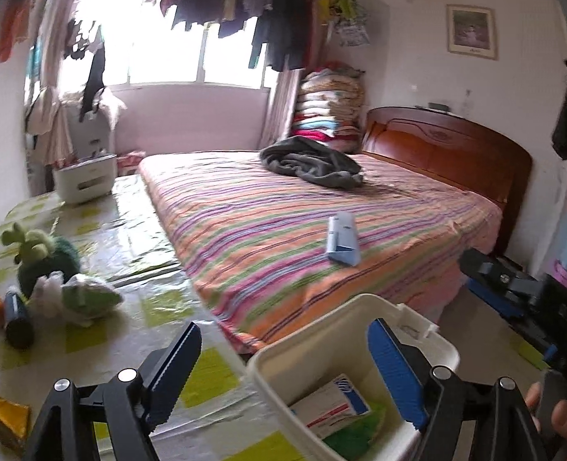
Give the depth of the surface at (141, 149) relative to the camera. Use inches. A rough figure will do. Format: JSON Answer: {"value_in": 86}
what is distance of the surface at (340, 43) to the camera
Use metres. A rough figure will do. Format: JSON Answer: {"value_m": 2.39}
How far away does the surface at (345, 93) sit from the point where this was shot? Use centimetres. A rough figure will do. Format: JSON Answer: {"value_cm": 234}
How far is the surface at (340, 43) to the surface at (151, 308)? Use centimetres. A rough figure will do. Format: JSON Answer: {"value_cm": 328}
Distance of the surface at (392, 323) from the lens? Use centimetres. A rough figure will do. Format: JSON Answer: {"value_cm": 31}
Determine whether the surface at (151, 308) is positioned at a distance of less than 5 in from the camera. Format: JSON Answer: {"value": false}
